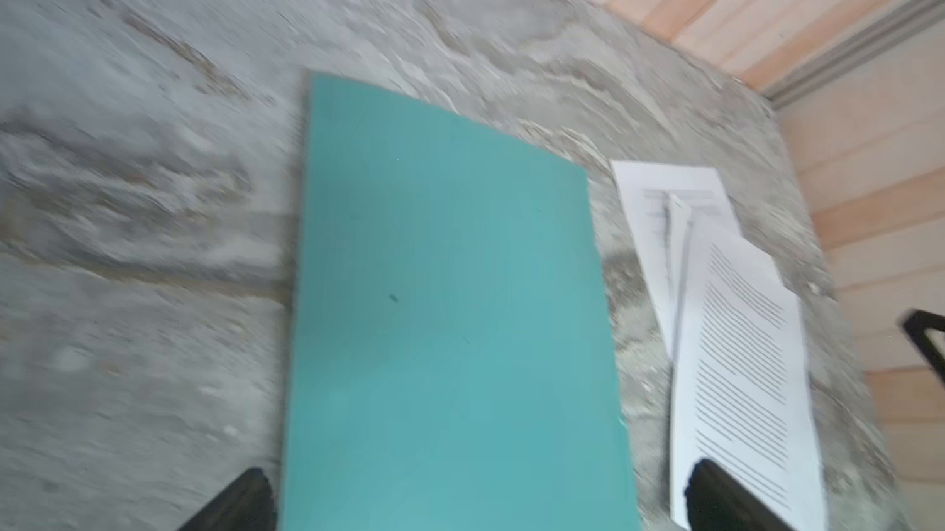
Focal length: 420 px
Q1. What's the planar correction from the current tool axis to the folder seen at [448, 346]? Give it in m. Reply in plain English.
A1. The alignment correction needed for the folder seen at [448, 346] in the gripper's frame is 0.017 meters left and 0.091 meters down.

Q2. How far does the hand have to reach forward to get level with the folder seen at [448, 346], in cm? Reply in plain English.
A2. In the pointing direction, the distance still to close between the jaws and the folder seen at [448, 346] is 15.7 centimeters.

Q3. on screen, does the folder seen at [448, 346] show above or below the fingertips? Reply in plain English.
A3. In the picture, the folder seen at [448, 346] is above the fingertips.

